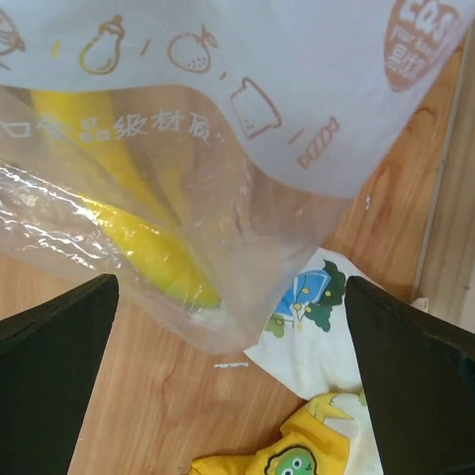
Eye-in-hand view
left or right to line up w/ the yellow banana? Reply in plain English. With respect to the fingers, the yellow banana is located on the left.
Depth to the yellow banana, please. Reply in plain English. The photo places the yellow banana at a depth of 23.0 cm.
